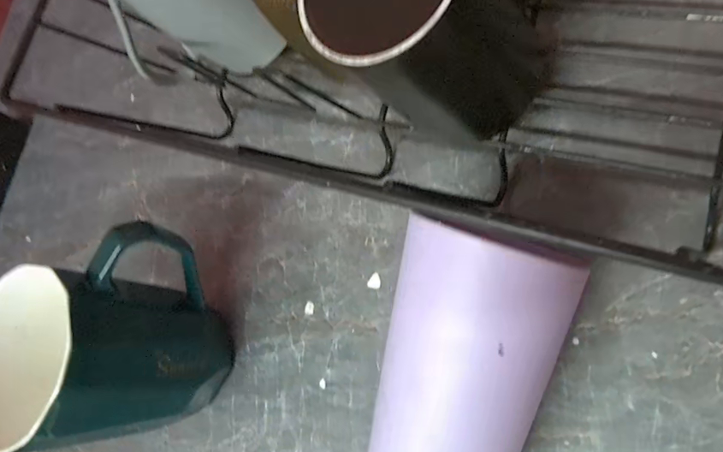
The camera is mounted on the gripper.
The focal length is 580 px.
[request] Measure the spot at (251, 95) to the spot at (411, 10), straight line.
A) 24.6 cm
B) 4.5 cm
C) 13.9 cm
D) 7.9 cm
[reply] A) 24.6 cm
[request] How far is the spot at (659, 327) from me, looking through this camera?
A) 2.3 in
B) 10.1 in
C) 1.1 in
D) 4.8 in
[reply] B) 10.1 in
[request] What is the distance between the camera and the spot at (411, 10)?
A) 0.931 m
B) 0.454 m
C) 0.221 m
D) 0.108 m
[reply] C) 0.221 m
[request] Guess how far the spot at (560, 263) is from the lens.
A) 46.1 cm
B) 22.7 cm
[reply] B) 22.7 cm
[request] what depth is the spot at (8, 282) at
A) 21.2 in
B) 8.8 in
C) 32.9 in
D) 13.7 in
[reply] D) 13.7 in
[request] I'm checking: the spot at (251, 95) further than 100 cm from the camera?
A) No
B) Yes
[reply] A) No
